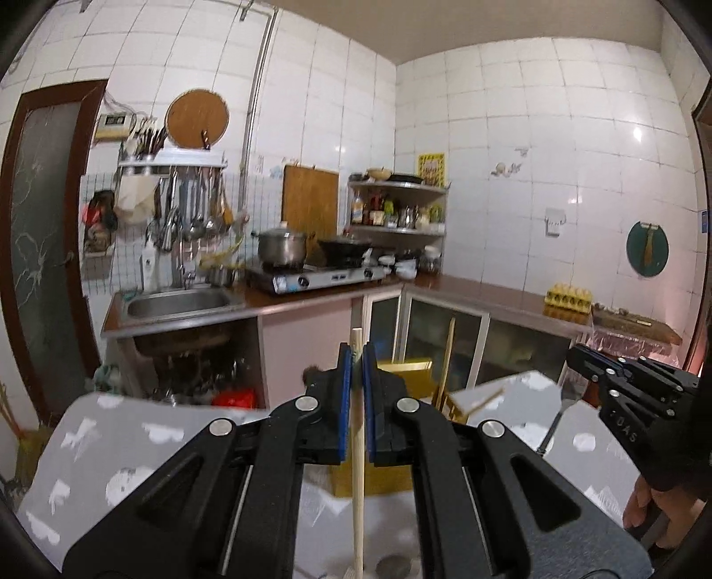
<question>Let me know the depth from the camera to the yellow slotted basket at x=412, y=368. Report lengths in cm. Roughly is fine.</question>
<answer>33 cm</answer>
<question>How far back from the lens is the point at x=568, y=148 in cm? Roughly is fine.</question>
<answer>121 cm</answer>
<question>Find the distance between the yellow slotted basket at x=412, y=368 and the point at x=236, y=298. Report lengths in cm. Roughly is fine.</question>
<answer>96 cm</answer>
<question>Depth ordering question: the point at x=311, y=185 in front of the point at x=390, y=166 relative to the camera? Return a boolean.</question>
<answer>true</answer>
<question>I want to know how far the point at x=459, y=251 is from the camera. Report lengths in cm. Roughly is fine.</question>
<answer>193 cm</answer>
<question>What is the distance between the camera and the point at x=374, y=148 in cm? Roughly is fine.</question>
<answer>205 cm</answer>
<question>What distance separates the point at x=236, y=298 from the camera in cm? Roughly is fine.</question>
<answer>109 cm</answer>
